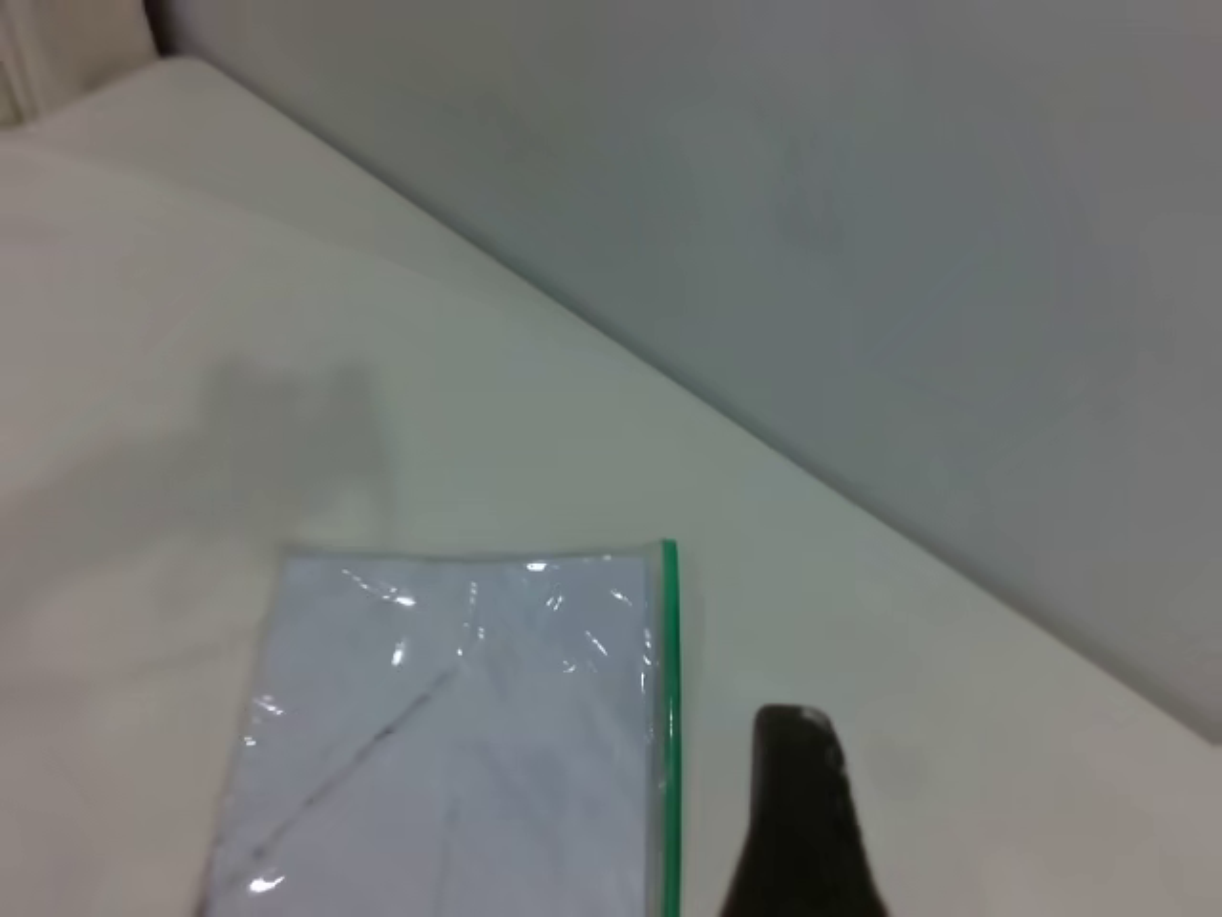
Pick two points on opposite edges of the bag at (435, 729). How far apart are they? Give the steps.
Real span ≈ 23.2 cm
Edge pixels: (243, 729), (676, 729)
Apparent span = 676 − 243 = 433 px
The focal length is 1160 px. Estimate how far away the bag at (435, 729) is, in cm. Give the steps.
Distance = focal length × real span / apparent span = 1160 × 23.2 / 433 = 62.2 cm
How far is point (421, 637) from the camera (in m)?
0.661
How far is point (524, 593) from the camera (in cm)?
68.3
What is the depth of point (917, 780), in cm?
63.5
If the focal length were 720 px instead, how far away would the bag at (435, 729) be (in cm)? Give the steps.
Distance = focal length × real span / apparent span = 720 × 23.2 / 433 = 38.6 cm
